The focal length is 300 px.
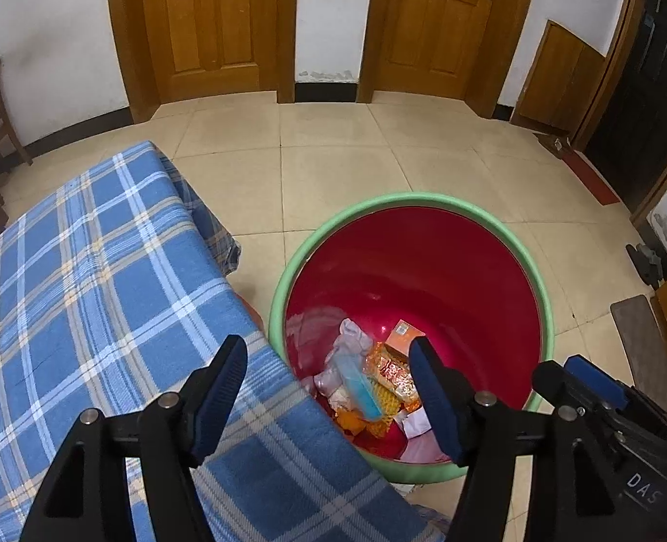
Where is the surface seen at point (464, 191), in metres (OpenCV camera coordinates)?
(0.556, -0.334, 1.157)

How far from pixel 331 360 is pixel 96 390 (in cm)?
30.6

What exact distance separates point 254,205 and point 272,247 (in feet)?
0.667

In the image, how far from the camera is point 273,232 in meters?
0.946

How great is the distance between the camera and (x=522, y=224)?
42.73 inches

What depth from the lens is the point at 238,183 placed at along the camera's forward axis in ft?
3.502

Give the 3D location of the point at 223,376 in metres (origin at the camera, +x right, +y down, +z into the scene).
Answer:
(-0.037, 0.036, 0.092)

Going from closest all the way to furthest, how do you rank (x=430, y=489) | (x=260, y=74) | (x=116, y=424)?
(x=116, y=424), (x=430, y=489), (x=260, y=74)

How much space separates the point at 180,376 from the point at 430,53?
6.861ft

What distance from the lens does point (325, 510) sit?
0.117m

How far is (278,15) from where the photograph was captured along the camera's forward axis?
1054mm

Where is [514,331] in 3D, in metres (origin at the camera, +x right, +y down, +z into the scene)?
(0.183, 0.062, 0.259)

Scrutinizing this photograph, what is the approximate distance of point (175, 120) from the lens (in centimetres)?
135.2

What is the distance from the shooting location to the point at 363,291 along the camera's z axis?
0.394m

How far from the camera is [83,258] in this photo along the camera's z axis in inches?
7.39

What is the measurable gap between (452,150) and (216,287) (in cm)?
147.6

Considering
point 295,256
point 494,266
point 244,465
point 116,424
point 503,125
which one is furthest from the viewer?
point 503,125

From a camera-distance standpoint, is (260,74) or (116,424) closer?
(116,424)

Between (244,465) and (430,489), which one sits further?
(430,489)

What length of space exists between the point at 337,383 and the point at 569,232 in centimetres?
139.1

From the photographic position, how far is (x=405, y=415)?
1.213ft

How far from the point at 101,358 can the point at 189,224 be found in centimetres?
12.4

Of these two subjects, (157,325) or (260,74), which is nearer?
(157,325)
